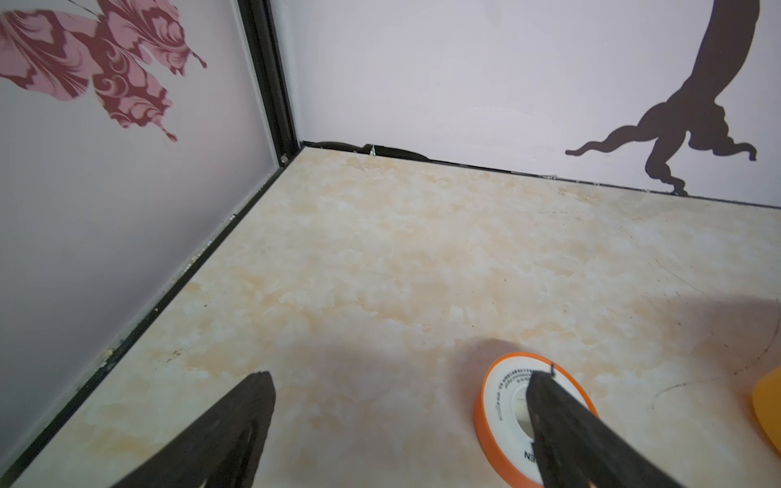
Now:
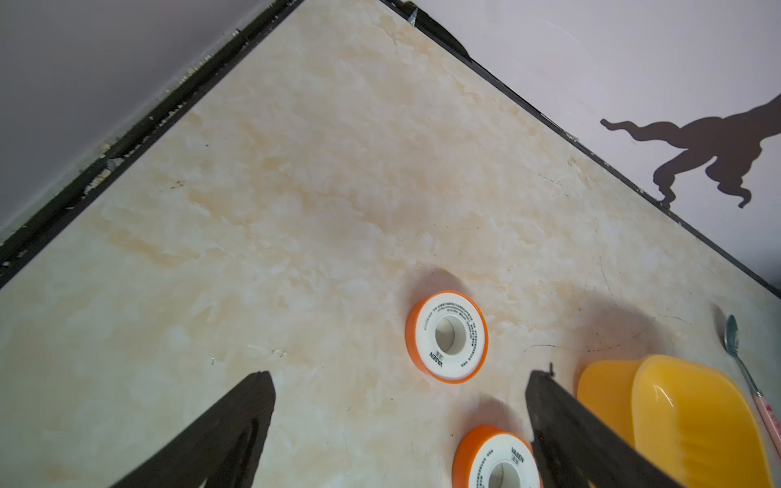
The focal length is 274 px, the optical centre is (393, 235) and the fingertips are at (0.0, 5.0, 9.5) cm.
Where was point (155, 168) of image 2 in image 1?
[151, 347]
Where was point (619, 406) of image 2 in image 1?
out of view
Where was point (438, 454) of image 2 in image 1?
out of view
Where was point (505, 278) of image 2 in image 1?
[566, 322]
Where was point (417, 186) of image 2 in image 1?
[424, 265]
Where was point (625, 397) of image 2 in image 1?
out of view
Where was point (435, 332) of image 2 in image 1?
[516, 417]
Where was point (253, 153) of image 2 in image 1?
[252, 296]
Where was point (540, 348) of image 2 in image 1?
[669, 394]
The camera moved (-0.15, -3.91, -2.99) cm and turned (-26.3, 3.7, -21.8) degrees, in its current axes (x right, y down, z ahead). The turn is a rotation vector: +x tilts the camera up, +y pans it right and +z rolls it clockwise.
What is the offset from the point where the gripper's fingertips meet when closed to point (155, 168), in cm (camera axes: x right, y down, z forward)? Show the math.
In image 1: (151, 347)
Lens distortion: small, but non-square pixels can throw off triangulation
Depth ≈ 22.6 cm
Right of the camera ≈ -19.7 cm
Down from the camera ≈ -5.1 cm
From the fingertips = (right, down, depth) − fingertips = (-19.7, -5.1, 22.6) − (0.0, 5.0, 9.5) = (-19.7, -10.1, 13.1) cm
Between the fingers? no
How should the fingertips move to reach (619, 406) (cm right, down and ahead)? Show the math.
In image 1: out of view, so can't triangulate
Depth ≈ 22.8 cm
Right of the camera ≈ 18.9 cm
Down from the camera ≈ 13.5 cm
From the fingertips = (right, down, depth) − fingertips = (18.9, 13.5, 22.8) − (0.0, 5.0, 9.5) = (18.9, 8.5, 13.3) cm
Between the fingers? no
